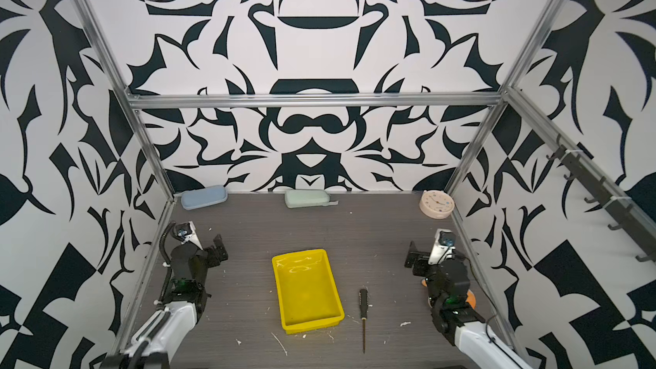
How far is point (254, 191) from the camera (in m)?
1.280
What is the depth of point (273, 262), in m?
0.938
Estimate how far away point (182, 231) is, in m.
0.733
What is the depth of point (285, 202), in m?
1.174
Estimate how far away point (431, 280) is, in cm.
72.2
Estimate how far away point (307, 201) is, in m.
1.180
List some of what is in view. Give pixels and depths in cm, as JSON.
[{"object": "black handled screwdriver", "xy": [363, 296], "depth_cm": 92.3}, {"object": "yellow plastic bin", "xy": [308, 298], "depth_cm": 93.0}, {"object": "green eyeglass case", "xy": [293, 199], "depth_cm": 117.1}, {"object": "pink round clock", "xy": [436, 204], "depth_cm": 116.5}]
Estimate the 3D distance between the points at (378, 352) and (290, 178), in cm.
72.9
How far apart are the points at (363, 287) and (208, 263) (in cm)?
49.7
